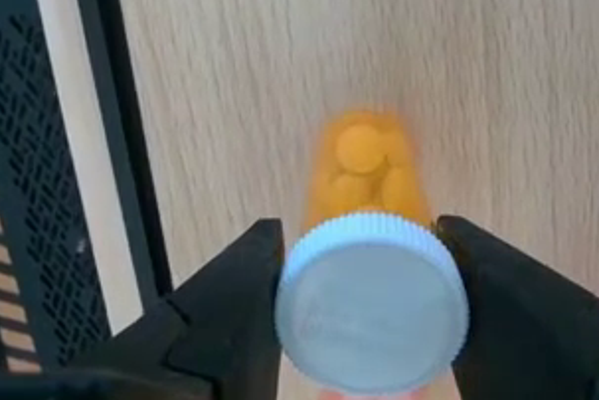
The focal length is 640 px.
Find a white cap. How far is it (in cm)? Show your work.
Location: (368, 298)
Opposite edges: (371, 212), (371, 395)
Span in pixels = 395 - 212 = 183 px
Actual span ≈ 2.5 cm
Depth = focal length · actual span / span in pixels = 640 · 2.5 / 183 = 8.7 cm
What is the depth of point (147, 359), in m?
0.061
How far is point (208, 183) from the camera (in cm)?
15.7
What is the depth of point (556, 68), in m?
0.134
